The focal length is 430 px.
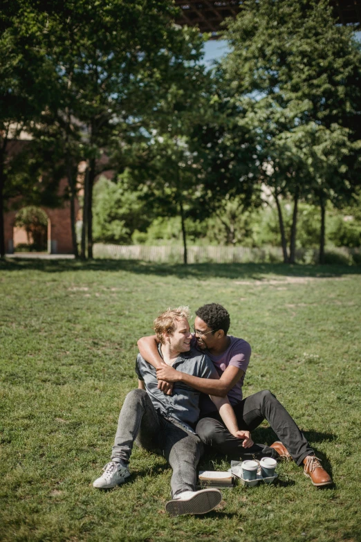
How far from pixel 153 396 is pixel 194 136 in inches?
822

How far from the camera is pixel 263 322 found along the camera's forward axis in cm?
958

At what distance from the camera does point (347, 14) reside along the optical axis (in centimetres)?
2223

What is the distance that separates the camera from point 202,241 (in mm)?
36688

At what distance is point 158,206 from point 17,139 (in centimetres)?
755

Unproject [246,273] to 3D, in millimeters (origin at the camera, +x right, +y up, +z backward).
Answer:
(2667, -84, -17531)

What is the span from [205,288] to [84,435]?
357 inches

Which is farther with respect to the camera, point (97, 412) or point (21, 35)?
point (21, 35)

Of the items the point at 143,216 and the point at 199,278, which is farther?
the point at 143,216

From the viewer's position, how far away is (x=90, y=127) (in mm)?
19359

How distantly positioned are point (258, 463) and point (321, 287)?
1163cm

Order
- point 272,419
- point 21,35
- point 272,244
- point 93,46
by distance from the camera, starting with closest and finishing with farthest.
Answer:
point 272,419 → point 21,35 → point 93,46 → point 272,244

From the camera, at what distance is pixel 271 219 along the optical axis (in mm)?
34875

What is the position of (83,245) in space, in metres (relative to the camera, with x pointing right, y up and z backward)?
(-4.56, 1.20, -20.36)

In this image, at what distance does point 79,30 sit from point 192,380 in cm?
1640

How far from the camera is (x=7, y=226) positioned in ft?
127

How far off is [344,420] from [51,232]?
3905 centimetres

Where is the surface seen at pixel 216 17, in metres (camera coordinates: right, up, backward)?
(1.96, 13.92, -23.88)

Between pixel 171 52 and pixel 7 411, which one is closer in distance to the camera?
pixel 7 411

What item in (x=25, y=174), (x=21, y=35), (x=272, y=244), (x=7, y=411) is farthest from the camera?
(x=272, y=244)

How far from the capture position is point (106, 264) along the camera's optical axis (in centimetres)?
1823

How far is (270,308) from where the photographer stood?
11.0 metres

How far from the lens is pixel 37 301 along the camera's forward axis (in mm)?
9891
